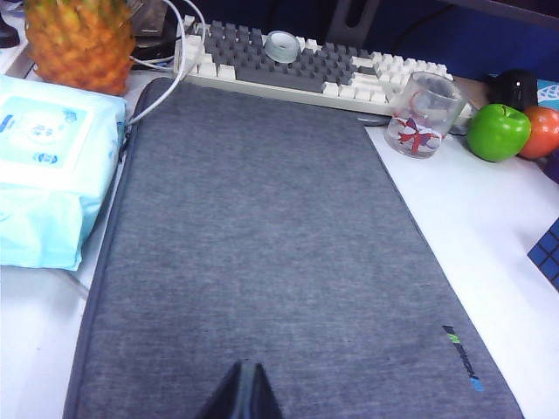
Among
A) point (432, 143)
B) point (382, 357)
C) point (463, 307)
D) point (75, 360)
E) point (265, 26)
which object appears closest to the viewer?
point (75, 360)

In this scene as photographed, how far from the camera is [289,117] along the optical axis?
0.483 m

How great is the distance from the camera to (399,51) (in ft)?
2.264

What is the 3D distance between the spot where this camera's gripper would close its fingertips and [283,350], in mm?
161

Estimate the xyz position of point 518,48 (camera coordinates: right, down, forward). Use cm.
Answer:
(42.0, -29.4, 72.1)

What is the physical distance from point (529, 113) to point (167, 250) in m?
0.566

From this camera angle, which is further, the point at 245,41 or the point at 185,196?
the point at 245,41

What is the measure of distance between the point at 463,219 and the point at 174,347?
0.356 metres

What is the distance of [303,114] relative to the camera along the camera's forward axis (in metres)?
0.495

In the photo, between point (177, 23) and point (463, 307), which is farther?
point (177, 23)

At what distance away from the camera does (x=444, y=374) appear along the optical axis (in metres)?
0.261

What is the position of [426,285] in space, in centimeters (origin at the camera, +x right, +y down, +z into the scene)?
(11.6, 6.2, 33.0)

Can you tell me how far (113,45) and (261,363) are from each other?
0.345m

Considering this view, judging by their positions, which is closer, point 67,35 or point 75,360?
point 75,360

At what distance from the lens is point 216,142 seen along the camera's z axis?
407 mm

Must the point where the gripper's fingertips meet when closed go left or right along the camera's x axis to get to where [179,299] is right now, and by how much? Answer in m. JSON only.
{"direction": "left", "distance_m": 0.060}

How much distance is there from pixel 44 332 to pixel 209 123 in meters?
0.258

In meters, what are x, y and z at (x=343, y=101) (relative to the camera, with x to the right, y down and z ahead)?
(0.078, -0.150, 0.545)

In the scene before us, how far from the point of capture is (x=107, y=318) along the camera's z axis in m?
0.234

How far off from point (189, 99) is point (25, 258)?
0.264m

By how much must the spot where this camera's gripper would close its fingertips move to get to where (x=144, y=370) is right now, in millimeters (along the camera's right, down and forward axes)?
(-68, 49, 122)

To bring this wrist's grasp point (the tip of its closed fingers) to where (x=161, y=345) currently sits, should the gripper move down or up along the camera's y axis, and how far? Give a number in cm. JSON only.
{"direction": "down", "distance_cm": 4.0}

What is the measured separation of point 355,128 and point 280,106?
0.100 meters

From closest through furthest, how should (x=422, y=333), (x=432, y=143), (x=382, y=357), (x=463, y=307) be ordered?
(x=382, y=357)
(x=422, y=333)
(x=463, y=307)
(x=432, y=143)

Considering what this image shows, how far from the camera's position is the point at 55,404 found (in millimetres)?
220

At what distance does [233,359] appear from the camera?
235 millimetres

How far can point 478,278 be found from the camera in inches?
15.23
